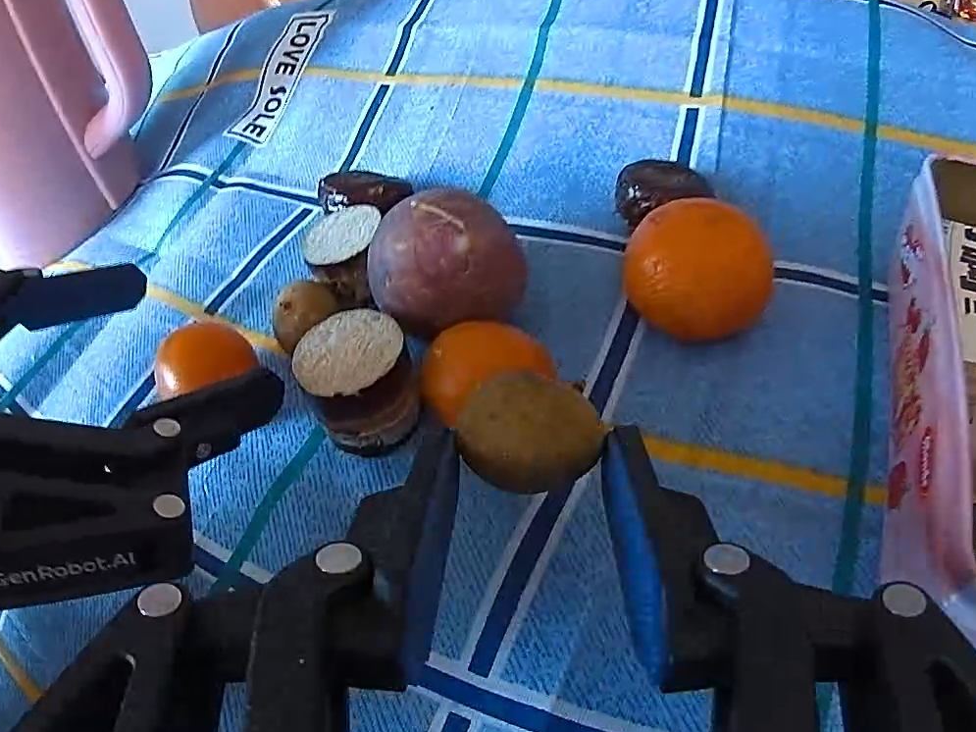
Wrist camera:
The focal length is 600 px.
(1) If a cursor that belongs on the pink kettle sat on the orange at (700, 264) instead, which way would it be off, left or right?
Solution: Right.
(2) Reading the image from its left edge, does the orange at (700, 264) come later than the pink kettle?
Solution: Yes.
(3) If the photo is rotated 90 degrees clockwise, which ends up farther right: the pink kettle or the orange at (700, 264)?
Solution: The pink kettle.
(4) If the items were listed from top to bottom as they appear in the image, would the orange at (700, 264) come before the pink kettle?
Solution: No.
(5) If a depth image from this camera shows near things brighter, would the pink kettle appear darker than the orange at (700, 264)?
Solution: Yes.
